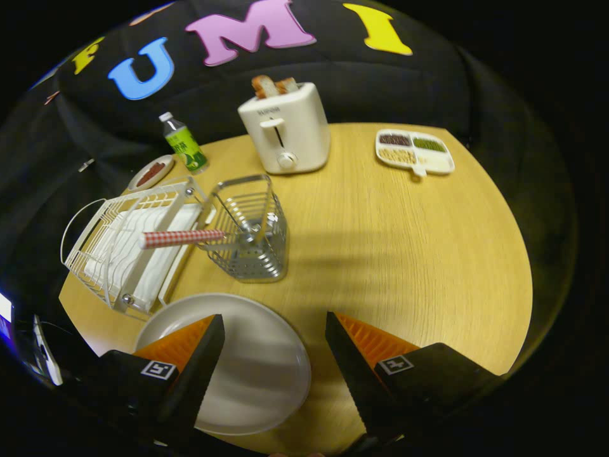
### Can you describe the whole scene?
A light wooden table with a rounded edge stands in front of dark fabric decorated with large colourful letters. On it are a white toaster holding bread, a green-labelled bottle, a divided dish, a white wire rack, a metal basket and an empty plate. Two black gripper fingers with orange ribbed pads reach in from the bottom.

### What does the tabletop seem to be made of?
Light-coloured wood

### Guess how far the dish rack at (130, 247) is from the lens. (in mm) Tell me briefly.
The depth is 328 millimetres.

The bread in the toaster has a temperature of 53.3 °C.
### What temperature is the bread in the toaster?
53.3 °C

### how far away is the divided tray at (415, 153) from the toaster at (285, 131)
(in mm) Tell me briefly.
Roughly 250 millimetres.

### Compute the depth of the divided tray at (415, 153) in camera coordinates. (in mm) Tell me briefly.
About 341 millimetres.

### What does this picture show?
A wide-angle view from a two-fingered gripper shows a wooden table with a toaster, a plate, wire racks and a few food items on it.

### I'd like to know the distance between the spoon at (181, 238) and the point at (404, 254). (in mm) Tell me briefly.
Close to 238 millimetres.

